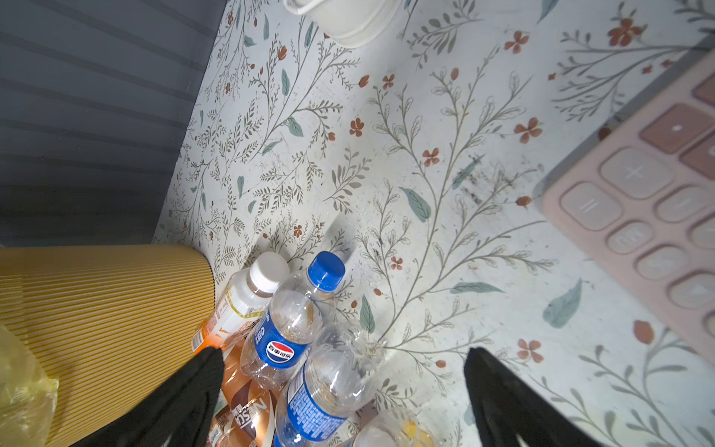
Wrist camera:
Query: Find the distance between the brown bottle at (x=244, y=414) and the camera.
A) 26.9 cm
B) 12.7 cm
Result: A
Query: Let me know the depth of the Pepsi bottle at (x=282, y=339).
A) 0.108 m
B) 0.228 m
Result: B
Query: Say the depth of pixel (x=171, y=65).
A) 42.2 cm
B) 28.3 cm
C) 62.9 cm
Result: A
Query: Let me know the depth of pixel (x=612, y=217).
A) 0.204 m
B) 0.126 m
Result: B
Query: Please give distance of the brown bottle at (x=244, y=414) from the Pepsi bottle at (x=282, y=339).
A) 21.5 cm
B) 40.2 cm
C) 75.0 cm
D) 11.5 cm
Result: D
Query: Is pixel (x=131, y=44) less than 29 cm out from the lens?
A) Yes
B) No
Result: B
